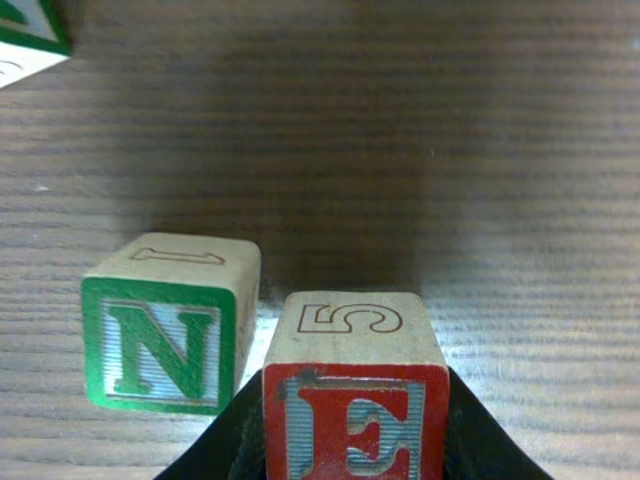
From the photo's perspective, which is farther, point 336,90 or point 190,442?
point 190,442

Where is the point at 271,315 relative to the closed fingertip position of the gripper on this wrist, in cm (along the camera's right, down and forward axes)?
(-1.7, -1.4, 2.1)

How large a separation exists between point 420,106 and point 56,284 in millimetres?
103

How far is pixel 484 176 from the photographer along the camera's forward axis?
0.343ft

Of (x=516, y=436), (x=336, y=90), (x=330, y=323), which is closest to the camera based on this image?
(x=330, y=323)

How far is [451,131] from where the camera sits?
0.334 feet

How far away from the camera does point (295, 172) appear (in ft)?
0.35

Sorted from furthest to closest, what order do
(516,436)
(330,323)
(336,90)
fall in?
(516,436) → (336,90) → (330,323)

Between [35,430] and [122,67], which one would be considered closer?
[122,67]

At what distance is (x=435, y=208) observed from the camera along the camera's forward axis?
10.7 cm

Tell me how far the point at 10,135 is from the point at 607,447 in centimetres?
18.5

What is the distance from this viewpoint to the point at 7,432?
12.9 cm

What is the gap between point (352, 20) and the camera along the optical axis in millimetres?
96

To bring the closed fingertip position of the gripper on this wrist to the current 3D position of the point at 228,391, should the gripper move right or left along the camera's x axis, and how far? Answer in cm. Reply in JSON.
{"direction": "left", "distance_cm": 2.3}

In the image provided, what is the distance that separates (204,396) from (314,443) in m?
0.03

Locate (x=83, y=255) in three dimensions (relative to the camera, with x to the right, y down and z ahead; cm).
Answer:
(-6.0, 0.4, 11.3)

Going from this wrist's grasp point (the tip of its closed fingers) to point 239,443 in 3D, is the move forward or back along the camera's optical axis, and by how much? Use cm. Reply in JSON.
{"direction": "back", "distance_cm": 2.8}

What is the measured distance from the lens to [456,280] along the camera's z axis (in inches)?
4.43

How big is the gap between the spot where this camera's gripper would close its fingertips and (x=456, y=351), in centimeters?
4.1

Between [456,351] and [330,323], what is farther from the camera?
[456,351]

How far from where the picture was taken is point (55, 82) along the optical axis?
101mm

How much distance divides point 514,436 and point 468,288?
52 millimetres

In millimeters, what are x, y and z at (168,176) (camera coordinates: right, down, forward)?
(-37, -15, 107)

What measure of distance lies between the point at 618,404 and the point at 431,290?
2.72 inches

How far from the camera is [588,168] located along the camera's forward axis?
0.10m

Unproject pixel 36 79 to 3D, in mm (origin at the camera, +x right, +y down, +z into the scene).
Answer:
(-64, -37, 101)

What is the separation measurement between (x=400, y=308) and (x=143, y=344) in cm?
5.1
